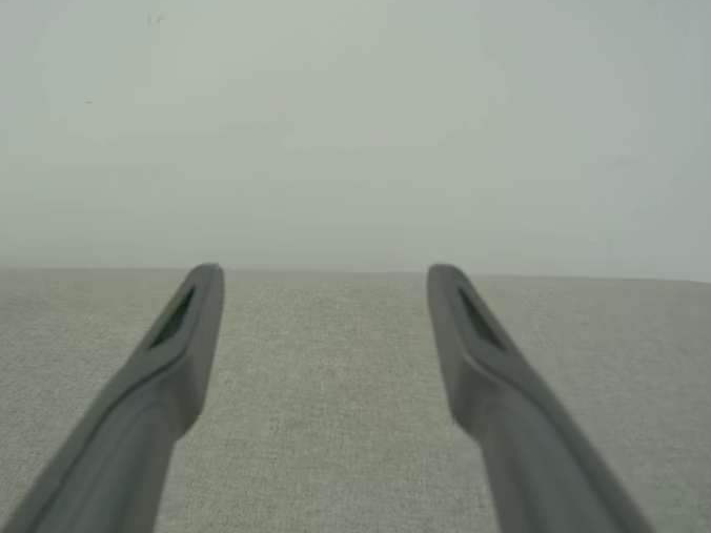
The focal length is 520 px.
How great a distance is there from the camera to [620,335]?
0.40 metres

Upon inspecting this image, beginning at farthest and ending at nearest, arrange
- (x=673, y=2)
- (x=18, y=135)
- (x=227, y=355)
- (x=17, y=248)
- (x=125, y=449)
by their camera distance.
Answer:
(x=17, y=248), (x=18, y=135), (x=673, y=2), (x=227, y=355), (x=125, y=449)

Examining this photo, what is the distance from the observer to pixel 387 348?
0.38m

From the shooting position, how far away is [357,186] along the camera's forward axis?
2.128 feet

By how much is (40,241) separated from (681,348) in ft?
2.54

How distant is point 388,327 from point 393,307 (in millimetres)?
36

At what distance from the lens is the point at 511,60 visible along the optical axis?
58.0 cm

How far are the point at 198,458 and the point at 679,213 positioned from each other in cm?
61.7

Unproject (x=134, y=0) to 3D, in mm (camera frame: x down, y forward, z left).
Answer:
(-316, 577, 262)

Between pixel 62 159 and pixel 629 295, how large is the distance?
687mm

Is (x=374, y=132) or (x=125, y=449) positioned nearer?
(x=125, y=449)

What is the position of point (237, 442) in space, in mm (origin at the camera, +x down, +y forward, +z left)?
(101, 294, 68)

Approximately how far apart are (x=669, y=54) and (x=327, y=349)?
19.82 inches

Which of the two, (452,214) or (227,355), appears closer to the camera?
(227,355)

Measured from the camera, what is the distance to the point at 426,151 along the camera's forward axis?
626mm

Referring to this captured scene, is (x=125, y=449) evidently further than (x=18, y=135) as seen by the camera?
No

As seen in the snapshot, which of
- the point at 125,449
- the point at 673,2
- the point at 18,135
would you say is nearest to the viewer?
the point at 125,449

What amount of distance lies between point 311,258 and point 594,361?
40.1 cm

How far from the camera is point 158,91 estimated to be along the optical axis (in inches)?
24.34

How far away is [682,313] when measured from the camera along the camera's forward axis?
0.44m

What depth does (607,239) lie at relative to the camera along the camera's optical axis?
65.4 centimetres

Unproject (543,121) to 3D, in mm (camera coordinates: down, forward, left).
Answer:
(-168, 604, -216)

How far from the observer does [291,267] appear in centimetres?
70.0
